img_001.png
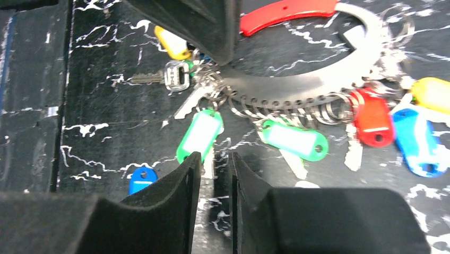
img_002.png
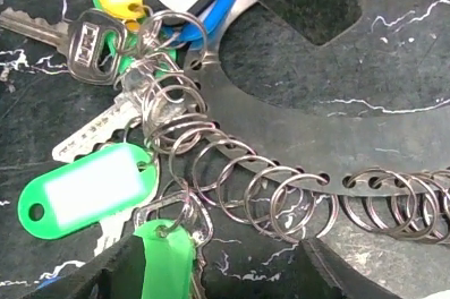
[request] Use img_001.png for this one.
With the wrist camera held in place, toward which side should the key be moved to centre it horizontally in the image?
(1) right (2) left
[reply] (2)
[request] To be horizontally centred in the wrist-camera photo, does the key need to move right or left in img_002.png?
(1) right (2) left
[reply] (1)
